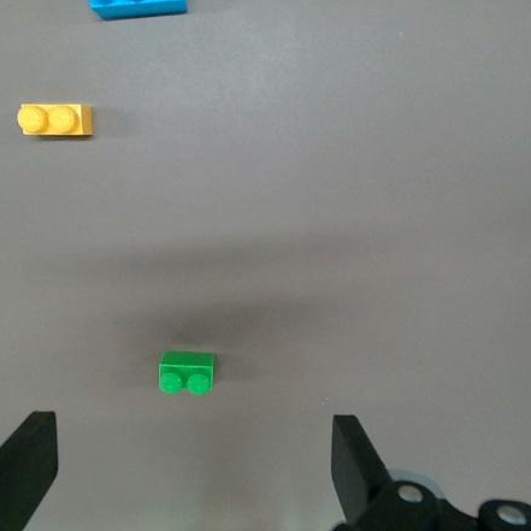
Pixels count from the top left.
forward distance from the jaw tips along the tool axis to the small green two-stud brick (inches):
14.4
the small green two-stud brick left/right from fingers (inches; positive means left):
1.4
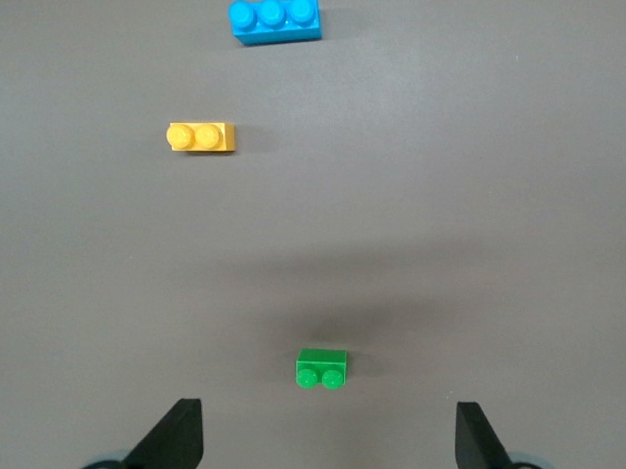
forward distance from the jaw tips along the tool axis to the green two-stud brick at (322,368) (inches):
14.4
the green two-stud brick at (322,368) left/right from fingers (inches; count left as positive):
1.4
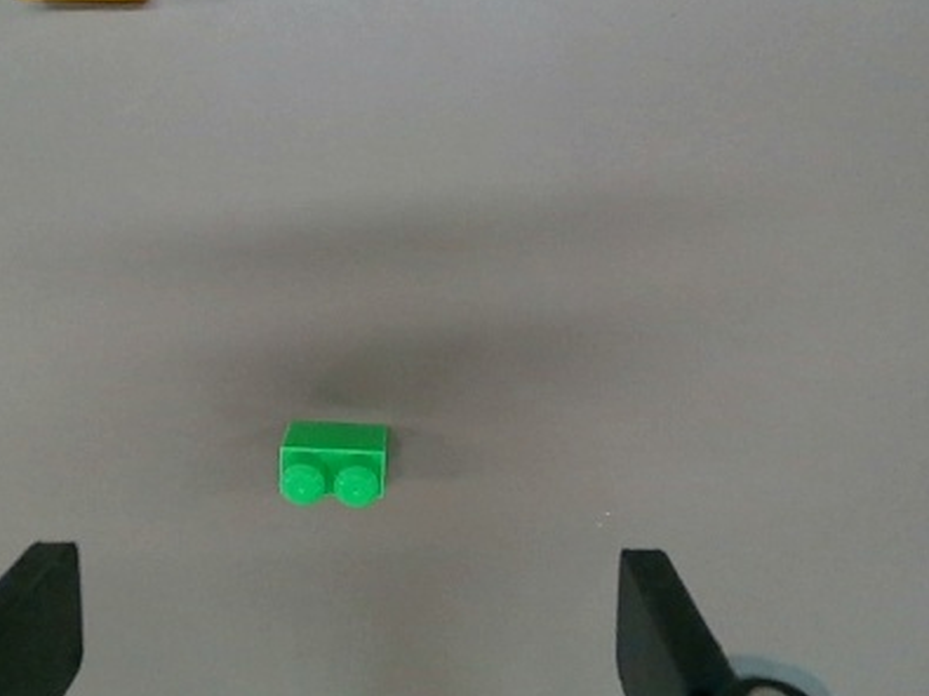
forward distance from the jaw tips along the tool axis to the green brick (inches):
14.3
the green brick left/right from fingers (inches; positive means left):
1.5
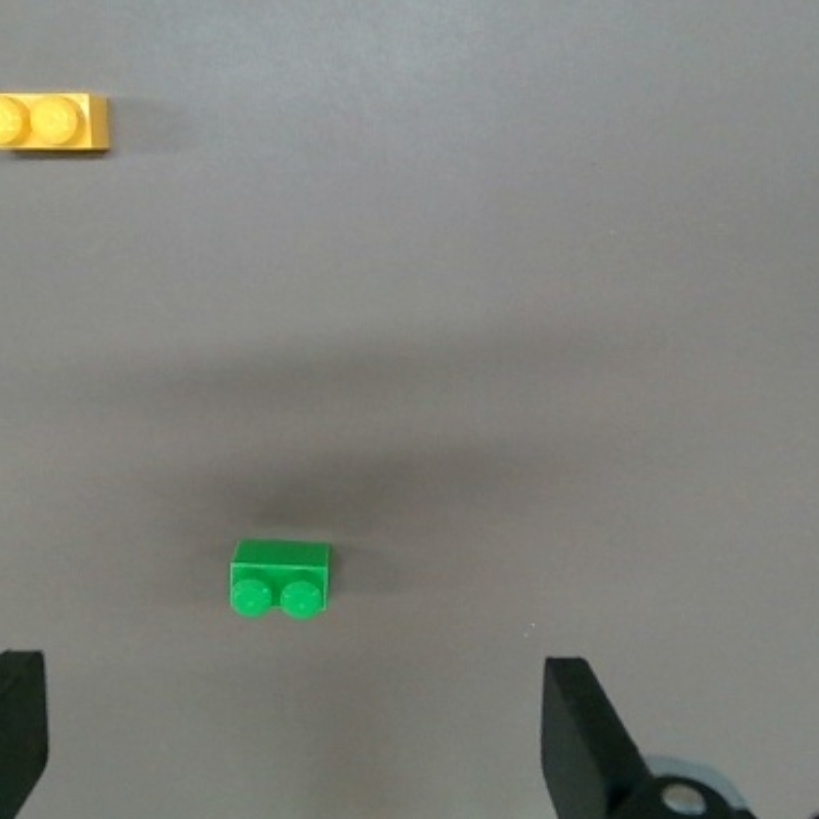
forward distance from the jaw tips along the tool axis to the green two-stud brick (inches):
14.3
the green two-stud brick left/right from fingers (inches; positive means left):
1.5
